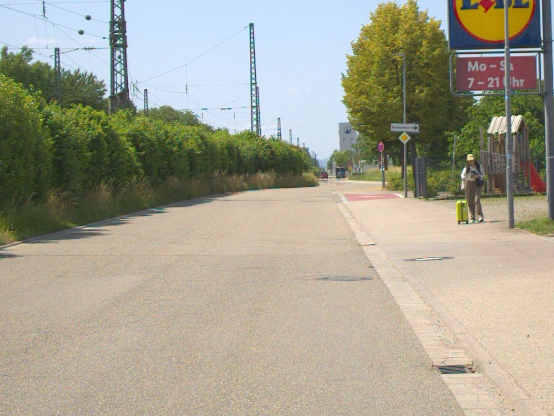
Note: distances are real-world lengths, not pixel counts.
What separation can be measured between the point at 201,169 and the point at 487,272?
54618mm

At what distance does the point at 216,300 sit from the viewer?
62.0ft

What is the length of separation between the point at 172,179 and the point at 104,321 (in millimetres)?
50928

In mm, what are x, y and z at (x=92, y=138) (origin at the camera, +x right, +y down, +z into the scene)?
(-5615, -2112, 47873)

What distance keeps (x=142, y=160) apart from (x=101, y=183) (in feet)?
26.4

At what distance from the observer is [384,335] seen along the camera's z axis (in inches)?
589

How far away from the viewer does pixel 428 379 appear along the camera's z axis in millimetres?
11964

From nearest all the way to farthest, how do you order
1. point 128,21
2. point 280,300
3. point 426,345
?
point 426,345
point 280,300
point 128,21

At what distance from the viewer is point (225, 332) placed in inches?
603

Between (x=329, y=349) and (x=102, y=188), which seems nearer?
(x=329, y=349)

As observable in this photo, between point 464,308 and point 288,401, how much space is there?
678cm

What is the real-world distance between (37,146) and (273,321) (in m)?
20.4

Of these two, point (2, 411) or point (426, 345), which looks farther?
point (426, 345)

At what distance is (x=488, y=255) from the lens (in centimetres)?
2656

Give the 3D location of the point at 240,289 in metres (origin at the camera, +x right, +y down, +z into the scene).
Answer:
(-0.47, 1.06, 20.57)

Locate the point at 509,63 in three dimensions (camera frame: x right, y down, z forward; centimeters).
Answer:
(490, -303, 3300)

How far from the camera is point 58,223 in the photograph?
116 feet

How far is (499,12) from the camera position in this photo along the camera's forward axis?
32.8 meters

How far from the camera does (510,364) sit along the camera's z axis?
12.4 m

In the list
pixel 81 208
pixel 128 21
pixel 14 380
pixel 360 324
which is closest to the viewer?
pixel 14 380

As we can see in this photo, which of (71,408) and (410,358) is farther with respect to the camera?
(410,358)

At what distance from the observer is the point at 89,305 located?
18375 mm

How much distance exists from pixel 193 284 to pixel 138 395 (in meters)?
10.6
